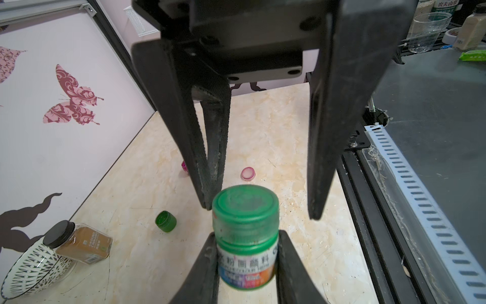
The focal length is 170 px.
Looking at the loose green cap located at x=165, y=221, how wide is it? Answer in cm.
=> The width across the loose green cap located at x=165, y=221 works out to 4.4 cm.
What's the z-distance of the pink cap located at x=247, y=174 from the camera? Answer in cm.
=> The distance between the lens and the pink cap located at x=247, y=174 is 42.1 cm.
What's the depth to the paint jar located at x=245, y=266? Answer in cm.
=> Measured from the camera, the paint jar located at x=245, y=266 is 7.7 cm away.
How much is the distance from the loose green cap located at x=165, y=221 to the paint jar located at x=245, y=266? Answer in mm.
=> distance from the loose green cap located at x=165, y=221 to the paint jar located at x=245, y=266 is roughly 338 mm
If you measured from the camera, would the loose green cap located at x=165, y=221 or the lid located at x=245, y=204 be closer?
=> Looking at the loose green cap located at x=165, y=221 and the lid located at x=245, y=204, what sits nearer the lens is the lid.
